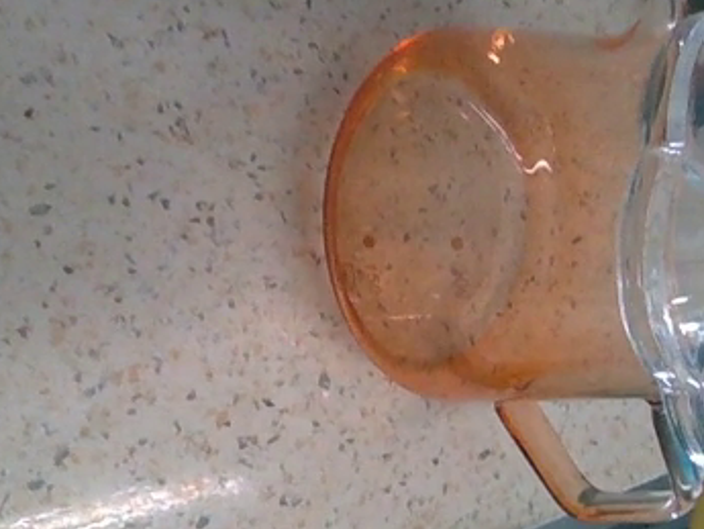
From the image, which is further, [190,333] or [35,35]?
[190,333]

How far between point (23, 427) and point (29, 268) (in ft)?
0.108

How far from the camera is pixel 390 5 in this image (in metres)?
0.224

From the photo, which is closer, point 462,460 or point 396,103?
point 396,103

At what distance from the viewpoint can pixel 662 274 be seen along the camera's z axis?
147 millimetres

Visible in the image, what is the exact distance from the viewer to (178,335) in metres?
0.184

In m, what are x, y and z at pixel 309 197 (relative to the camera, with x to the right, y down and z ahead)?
(-0.012, -0.018, 0.208)

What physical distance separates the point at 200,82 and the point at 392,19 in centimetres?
6.8

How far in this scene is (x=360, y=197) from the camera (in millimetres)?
216

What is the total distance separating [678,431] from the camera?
0.528ft

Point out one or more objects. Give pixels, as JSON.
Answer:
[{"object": "orange glass jug", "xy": [468, 239]}]

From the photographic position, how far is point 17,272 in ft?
0.518

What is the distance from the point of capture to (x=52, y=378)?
0.165 metres

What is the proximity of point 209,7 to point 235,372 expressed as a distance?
3.49 inches

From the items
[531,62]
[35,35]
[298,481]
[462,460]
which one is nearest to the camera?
[35,35]

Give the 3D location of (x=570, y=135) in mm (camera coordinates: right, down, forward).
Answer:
(45, -27, 168)

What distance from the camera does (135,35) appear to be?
172 millimetres

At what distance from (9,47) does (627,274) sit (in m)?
0.128
